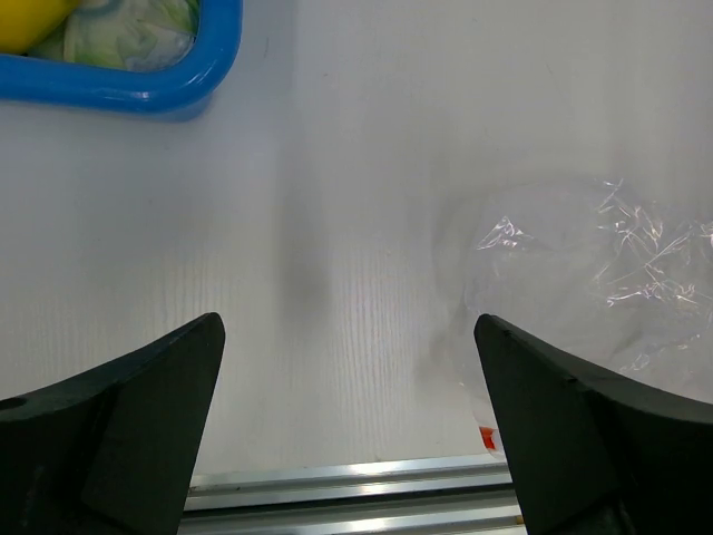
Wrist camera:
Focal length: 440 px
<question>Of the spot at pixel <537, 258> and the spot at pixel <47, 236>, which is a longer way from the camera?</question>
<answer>spot at pixel <537, 258></answer>
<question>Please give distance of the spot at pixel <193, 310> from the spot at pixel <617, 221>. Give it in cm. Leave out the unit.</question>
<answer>35.4</answer>
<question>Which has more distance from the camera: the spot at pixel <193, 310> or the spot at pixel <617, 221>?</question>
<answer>spot at pixel <617, 221></answer>
